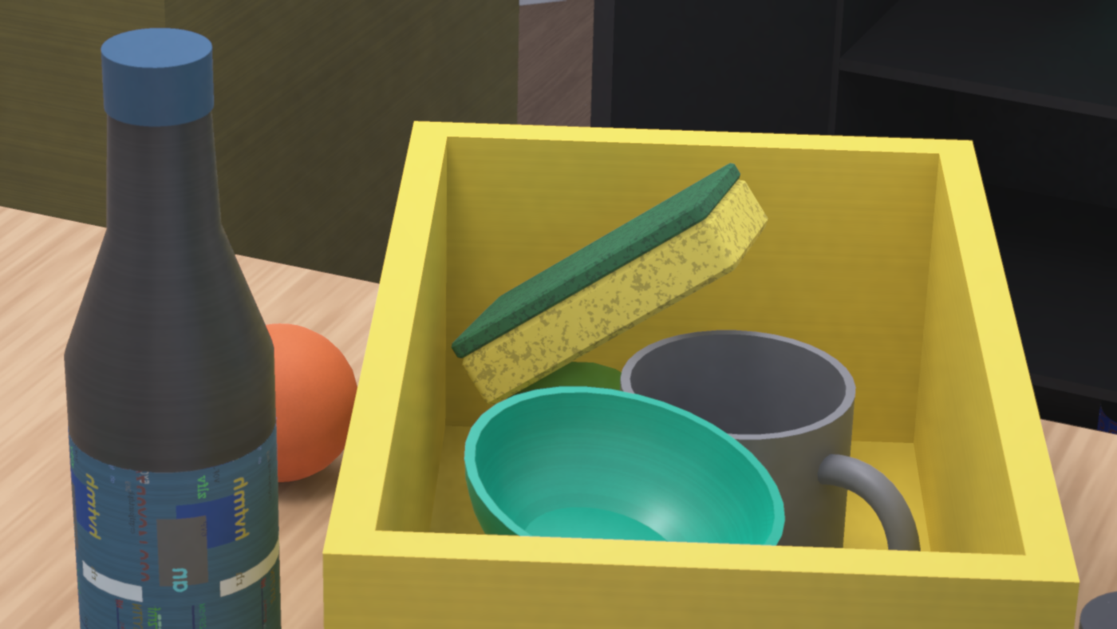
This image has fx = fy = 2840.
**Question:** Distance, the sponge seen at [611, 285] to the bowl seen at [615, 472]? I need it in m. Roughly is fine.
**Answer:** 0.09

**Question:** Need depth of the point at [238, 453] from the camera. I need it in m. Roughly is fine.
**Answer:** 0.81

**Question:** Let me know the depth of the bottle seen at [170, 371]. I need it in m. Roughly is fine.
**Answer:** 0.79

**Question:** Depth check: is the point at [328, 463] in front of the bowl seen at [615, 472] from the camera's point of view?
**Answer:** No.

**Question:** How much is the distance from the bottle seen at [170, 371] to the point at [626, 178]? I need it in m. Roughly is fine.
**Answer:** 0.27

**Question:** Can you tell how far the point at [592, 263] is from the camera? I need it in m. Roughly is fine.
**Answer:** 0.93

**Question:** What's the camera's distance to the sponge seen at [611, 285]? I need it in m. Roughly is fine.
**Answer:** 0.93

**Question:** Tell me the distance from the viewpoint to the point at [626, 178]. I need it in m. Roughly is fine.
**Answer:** 1.02

